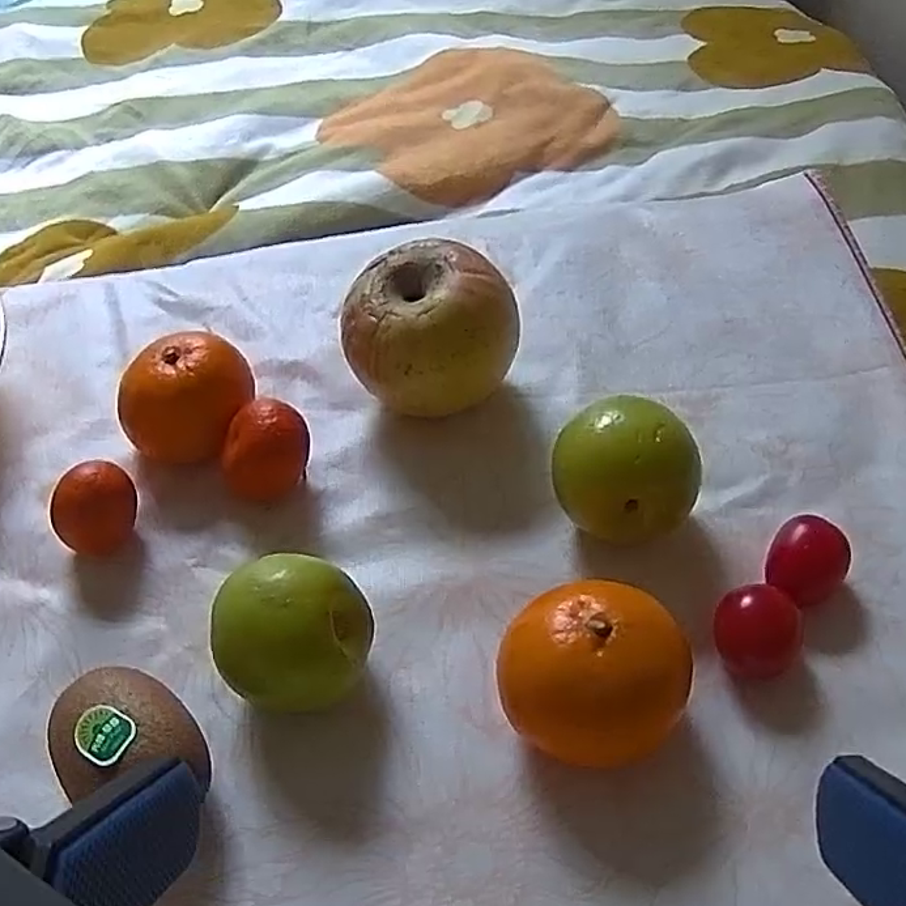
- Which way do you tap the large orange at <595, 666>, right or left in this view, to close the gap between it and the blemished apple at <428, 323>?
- left
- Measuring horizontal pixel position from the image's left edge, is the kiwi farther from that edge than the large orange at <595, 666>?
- no
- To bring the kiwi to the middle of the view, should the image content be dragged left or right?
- right
